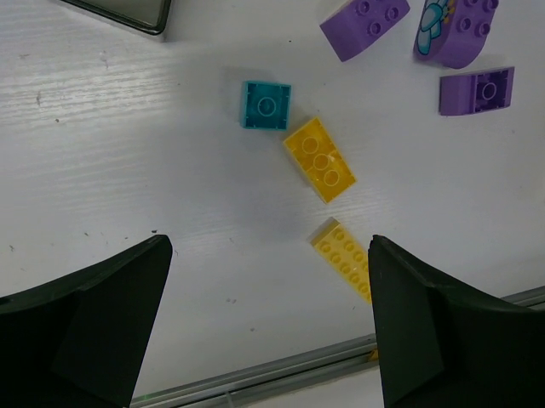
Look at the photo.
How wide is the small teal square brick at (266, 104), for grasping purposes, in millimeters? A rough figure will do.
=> Around 33 mm across.
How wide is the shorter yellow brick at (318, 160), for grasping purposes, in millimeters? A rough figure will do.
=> Around 32 mm across.
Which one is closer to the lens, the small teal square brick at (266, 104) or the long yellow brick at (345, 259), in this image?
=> It's the small teal square brick.
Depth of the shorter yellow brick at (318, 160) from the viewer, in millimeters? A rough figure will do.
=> Around 253 mm.
